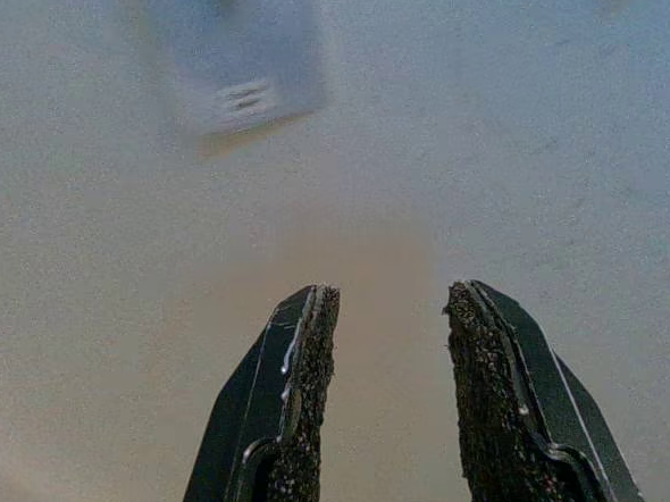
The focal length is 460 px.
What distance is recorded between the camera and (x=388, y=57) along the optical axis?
0.164 meters

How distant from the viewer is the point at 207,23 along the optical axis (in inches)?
6.21

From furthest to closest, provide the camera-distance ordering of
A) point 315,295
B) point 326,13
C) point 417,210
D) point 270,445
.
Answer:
1. point 417,210
2. point 326,13
3. point 315,295
4. point 270,445

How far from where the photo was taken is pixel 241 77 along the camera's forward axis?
16.6cm

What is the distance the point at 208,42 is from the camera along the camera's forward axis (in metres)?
0.160

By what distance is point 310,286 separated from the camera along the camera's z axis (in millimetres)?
105

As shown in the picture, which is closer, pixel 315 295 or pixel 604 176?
pixel 315 295

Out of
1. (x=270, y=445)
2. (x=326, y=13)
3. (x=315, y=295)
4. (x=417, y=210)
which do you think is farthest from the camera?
(x=417, y=210)

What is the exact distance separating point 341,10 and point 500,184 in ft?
0.293

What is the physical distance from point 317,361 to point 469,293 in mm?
36

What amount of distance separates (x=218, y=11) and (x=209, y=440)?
0.141 metres

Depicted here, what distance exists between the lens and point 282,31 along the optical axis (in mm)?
160

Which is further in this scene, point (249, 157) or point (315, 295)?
point (249, 157)

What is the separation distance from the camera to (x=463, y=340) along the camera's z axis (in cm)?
9.7

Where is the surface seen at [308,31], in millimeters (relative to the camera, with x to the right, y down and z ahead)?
(-9, -76, 160)

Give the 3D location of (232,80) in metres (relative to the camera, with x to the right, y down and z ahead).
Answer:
(-0.037, -0.062, 0.167)

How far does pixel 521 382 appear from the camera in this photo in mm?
74

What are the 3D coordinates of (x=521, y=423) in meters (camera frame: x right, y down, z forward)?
(0.028, 0.026, 0.069)

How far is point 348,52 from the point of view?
0.164m

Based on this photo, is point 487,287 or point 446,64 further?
point 446,64

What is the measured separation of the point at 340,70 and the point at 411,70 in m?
0.026

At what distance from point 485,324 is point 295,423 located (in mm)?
41

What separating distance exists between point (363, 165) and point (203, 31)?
0.075 meters
